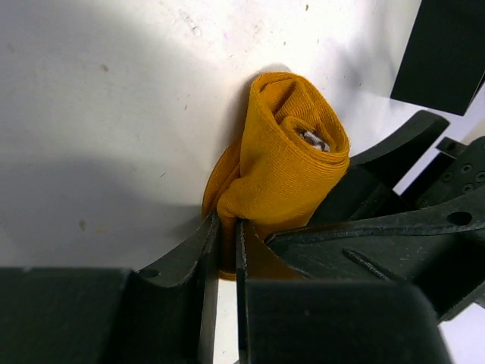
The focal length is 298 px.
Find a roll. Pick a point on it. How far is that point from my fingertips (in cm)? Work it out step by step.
Where the fingertips would meet: at (229, 219), depth ~ 14.9 cm
Roll: at (292, 170), depth ~ 12.0 cm
Ahead = object depth - fingertip depth = 12.0 - 14.9 = -2.9 cm
Right of the fingertips ~ 2.6 cm
Down from the fingertips ~ -2.3 cm
Distance = sqrt(ahead**2 + right**2 + down**2) = sqrt((-2.9)**2 + 2.6**2 + (-2.3)**2) = 4.5 cm
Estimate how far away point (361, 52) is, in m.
0.225
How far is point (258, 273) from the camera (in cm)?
7.7
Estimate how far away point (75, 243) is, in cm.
10.0
